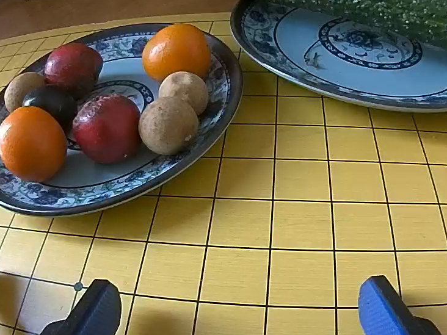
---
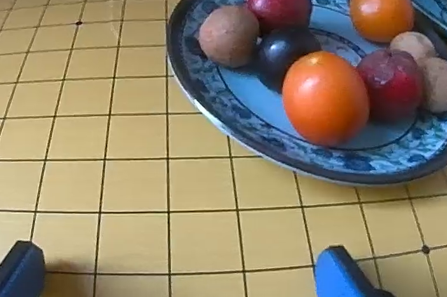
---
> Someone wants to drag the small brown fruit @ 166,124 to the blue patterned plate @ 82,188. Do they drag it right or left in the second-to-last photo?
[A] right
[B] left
B
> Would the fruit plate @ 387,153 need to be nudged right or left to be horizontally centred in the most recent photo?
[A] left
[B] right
A
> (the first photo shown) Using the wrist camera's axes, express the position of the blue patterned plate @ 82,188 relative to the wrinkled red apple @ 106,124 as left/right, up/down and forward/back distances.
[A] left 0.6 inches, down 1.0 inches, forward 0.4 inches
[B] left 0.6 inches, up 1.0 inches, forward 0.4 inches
A
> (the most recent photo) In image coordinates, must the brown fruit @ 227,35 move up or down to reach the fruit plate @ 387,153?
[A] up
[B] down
B
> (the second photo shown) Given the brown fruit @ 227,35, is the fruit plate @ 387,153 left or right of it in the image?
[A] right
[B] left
A
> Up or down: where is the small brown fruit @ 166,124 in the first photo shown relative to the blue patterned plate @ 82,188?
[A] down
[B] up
B
